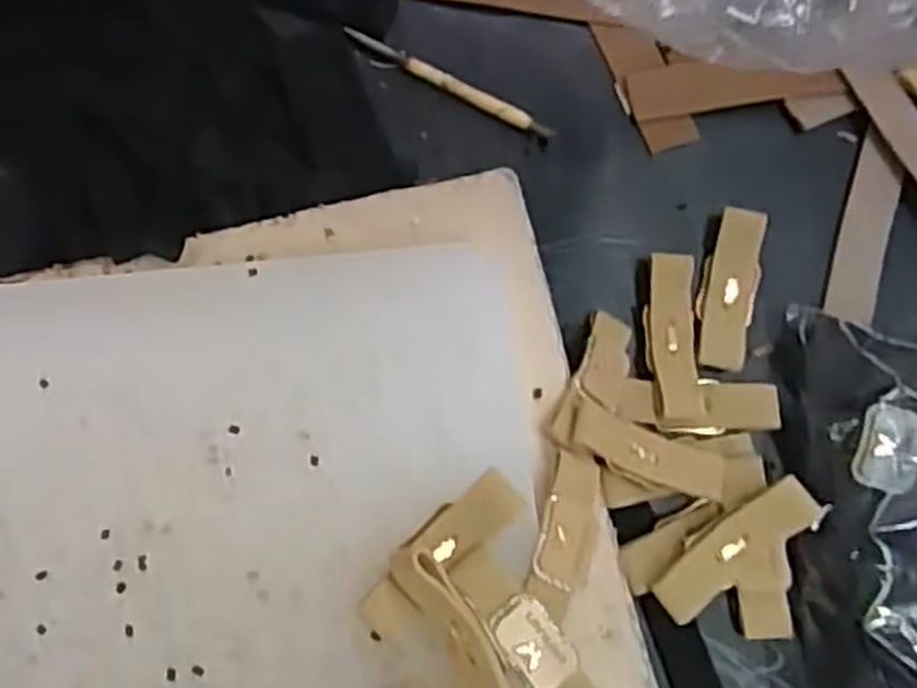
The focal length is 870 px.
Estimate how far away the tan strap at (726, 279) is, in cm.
32.4
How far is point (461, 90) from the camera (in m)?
0.347
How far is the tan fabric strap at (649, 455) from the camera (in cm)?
30.0
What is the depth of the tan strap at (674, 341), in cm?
31.9
